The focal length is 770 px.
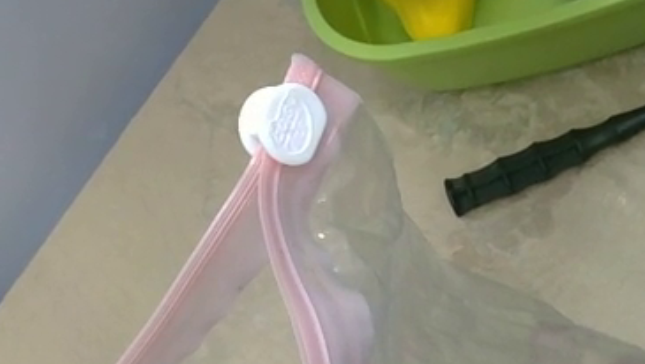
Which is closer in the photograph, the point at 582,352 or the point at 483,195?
the point at 582,352

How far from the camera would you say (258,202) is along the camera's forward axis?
15.0 cm

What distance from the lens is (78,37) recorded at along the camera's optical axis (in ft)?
1.81

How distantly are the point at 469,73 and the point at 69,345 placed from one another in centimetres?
31.7

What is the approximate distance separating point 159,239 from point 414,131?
0.19 metres

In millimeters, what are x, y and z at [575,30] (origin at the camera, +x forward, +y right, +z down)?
(373, 121, -71)

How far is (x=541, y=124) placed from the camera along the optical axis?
1.394 ft

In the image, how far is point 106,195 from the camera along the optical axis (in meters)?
0.55

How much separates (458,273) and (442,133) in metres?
0.09

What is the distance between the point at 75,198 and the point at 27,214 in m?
0.04

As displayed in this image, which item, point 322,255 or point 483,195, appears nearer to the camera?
point 322,255

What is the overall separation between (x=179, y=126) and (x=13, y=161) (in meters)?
0.12

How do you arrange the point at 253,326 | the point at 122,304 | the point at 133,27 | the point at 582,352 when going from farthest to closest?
the point at 133,27 > the point at 122,304 > the point at 253,326 > the point at 582,352

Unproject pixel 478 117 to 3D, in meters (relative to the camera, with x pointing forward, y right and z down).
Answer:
(0.445, 0.089, -0.036)

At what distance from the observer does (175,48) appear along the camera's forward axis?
60.9 centimetres

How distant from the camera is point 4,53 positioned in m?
0.52

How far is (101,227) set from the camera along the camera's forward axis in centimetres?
54.3

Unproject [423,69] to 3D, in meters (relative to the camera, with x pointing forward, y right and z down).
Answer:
(0.402, 0.052, -0.057)

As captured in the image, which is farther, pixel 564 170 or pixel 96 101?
pixel 96 101

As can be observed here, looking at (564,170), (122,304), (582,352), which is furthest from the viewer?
(122,304)

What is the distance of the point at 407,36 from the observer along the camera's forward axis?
18.97 inches

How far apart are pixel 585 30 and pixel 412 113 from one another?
12.0 centimetres

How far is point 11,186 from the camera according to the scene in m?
0.56
